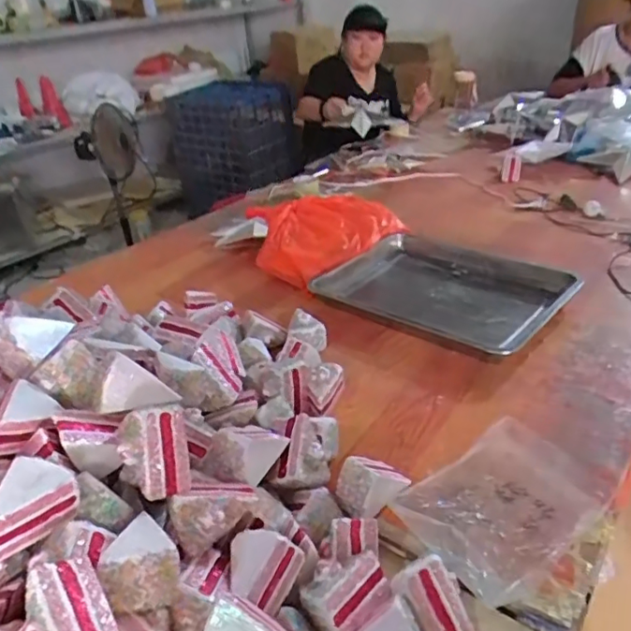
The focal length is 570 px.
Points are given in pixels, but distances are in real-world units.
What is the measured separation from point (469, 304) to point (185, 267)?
637 mm

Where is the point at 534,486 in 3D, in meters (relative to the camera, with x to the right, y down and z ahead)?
(0.273, 0.213, 0.708)

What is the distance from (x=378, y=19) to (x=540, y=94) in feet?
2.50

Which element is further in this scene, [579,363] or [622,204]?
[622,204]

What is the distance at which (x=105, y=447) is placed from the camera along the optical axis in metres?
0.58

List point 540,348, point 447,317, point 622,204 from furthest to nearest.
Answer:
point 622,204
point 447,317
point 540,348

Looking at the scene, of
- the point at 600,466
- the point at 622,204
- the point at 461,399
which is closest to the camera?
the point at 600,466

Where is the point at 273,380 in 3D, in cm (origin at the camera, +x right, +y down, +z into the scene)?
(-6.0, 9.3, 81.4)

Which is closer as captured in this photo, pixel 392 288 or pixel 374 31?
pixel 392 288

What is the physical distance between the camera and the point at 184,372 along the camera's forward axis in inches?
27.72

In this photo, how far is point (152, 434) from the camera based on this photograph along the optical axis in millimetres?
565

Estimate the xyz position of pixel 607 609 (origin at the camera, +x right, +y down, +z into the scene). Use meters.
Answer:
(0.665, 0.671, 1.294)

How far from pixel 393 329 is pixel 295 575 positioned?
0.54 m

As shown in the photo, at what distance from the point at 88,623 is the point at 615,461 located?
0.66 meters

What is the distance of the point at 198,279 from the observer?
1.28 m

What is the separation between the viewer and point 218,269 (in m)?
1.27

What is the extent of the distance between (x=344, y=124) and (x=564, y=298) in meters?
1.10

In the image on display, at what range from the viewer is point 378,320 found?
104.9 centimetres

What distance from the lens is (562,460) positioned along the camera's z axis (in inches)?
29.05

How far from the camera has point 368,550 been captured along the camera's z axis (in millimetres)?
606

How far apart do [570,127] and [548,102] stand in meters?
0.28

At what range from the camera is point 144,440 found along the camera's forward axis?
55.9cm

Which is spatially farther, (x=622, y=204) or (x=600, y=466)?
(x=622, y=204)
